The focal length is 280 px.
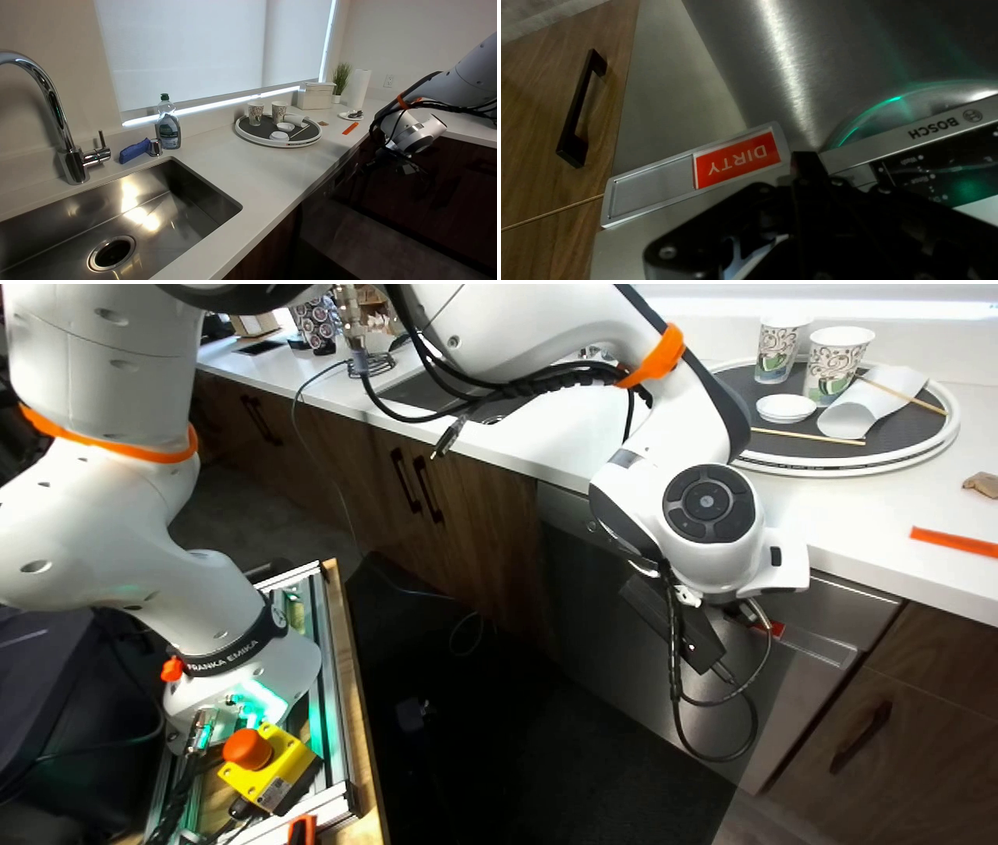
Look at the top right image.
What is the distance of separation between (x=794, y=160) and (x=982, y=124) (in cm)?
14.7

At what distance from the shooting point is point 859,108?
25.6 centimetres

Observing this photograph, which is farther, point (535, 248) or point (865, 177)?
point (535, 248)

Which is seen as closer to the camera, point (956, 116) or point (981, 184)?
point (981, 184)

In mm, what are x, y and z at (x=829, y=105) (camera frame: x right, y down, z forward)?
(74, -33, 267)

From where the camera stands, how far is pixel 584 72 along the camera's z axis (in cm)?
42.5

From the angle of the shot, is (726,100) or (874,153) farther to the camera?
(726,100)

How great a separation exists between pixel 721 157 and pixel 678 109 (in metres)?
0.099

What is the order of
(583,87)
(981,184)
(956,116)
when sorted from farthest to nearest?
1. (583,87)
2. (956,116)
3. (981,184)

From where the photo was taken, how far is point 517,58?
627 millimetres

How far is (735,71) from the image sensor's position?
340 mm

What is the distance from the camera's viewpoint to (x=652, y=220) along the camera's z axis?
0.235m

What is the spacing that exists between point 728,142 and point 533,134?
33.5cm

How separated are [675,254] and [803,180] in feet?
0.215

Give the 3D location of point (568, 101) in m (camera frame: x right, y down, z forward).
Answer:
(-0.287, -0.061, 0.447)

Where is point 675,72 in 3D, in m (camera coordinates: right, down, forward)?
(-0.099, -0.089, 0.373)

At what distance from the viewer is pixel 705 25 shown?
43.2 centimetres

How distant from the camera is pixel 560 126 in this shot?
410 mm

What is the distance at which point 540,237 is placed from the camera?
295 millimetres

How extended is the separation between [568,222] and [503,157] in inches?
7.90

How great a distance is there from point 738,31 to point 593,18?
439 mm

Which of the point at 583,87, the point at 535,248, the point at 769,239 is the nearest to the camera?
the point at 769,239

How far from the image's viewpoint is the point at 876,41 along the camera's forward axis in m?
0.304
